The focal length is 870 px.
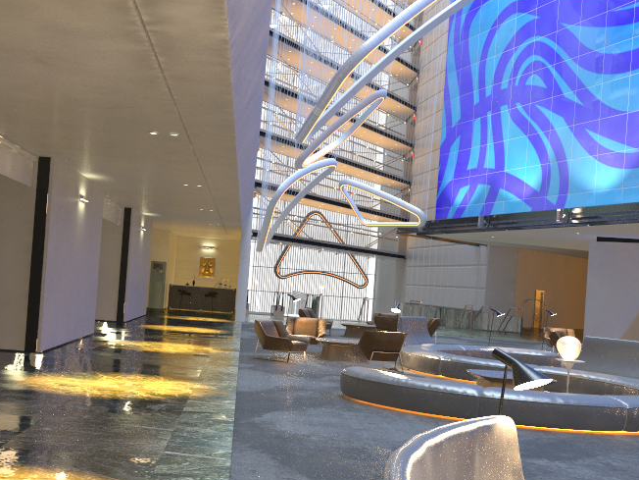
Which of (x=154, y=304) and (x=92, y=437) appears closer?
(x=92, y=437)

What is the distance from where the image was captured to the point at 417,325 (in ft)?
62.9

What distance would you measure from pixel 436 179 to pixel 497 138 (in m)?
18.1

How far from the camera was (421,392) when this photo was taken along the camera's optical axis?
35.6 ft

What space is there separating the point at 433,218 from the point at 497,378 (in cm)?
4334

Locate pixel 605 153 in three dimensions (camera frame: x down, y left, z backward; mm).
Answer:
(-2991, -9936, -31227)

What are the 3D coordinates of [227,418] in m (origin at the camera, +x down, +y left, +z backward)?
(1.97, 1.01, -9.49)

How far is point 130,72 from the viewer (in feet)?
27.4

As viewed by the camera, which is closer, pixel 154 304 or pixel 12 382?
pixel 12 382

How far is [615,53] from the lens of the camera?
31203 mm

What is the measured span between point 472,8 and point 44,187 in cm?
2957

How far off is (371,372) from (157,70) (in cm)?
534

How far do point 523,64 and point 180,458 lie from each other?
31848mm

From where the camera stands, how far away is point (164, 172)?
16.4 meters

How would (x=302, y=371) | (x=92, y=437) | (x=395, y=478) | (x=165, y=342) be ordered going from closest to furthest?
(x=395, y=478) → (x=92, y=437) → (x=302, y=371) → (x=165, y=342)

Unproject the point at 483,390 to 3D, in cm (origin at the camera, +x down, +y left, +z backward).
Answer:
(184, -200, -1072)

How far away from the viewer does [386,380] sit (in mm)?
11252

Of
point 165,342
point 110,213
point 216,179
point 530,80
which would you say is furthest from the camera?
point 530,80

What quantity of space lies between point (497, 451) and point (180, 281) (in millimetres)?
39289

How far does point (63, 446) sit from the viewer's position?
7.31 meters

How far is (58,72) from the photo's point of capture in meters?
8.50

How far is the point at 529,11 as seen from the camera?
36240 mm

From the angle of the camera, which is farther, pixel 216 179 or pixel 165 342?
pixel 165 342
